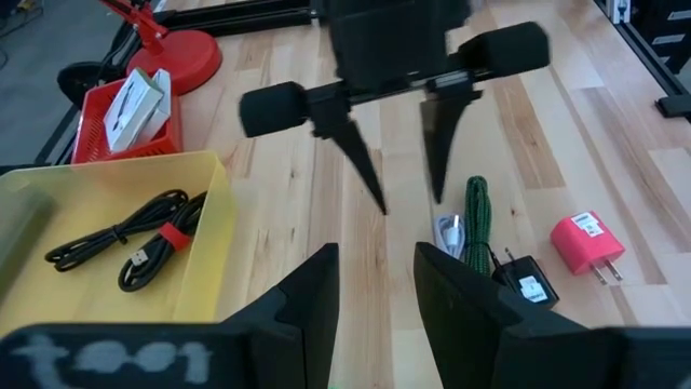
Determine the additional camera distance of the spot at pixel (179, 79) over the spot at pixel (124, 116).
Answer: 11.4 cm
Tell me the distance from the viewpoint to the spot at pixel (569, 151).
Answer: 36.5 cm
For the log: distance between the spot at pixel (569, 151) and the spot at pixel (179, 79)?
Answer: 51.8 cm
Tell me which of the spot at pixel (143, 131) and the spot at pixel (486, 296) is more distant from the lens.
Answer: The spot at pixel (143, 131)
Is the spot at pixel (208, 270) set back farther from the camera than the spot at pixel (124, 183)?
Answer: No
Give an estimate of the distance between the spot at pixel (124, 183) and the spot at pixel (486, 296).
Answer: 41.5 cm
